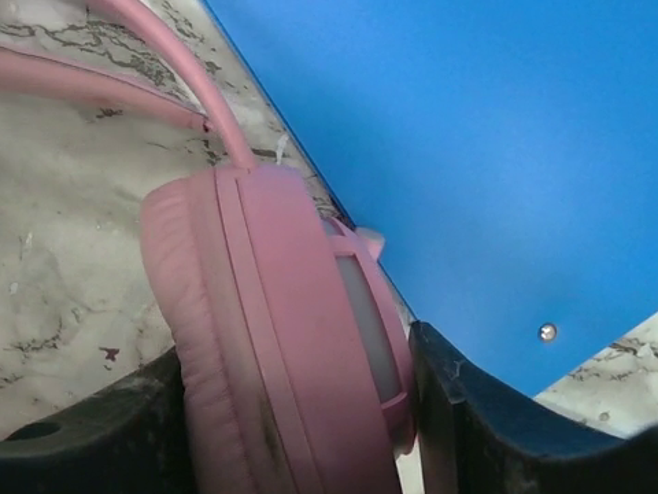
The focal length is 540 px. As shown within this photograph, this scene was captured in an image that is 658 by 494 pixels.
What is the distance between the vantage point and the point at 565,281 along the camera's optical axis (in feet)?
0.668

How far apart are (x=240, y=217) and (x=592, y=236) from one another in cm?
14.8

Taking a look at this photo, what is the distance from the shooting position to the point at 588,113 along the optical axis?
0.191m

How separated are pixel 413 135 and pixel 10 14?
12.8 centimetres

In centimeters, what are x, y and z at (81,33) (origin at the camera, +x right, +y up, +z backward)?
(-7.5, 6.5, -16.8)

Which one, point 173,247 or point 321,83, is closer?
point 173,247

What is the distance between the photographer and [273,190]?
12.0 cm

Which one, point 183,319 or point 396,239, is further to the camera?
point 396,239

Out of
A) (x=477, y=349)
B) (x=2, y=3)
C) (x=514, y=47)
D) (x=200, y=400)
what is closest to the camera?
(x=200, y=400)

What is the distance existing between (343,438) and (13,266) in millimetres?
137

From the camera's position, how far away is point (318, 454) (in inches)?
3.96

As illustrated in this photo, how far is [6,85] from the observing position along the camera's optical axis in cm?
16.7

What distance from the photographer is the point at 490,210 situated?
19.3 cm

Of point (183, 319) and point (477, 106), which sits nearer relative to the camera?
point (183, 319)

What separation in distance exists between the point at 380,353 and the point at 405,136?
0.292 feet

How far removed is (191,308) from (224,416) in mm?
22

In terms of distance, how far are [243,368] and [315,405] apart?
1.6cm

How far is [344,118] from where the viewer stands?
18.0 cm

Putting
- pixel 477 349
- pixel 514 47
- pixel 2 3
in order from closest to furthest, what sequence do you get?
pixel 2 3 < pixel 514 47 < pixel 477 349

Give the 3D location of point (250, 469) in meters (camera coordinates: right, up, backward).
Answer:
(-0.015, -0.042, -0.100)

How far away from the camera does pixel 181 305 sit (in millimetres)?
108

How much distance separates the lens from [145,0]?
169mm

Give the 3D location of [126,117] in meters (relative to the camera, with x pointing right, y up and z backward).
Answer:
(-0.065, 0.042, -0.177)
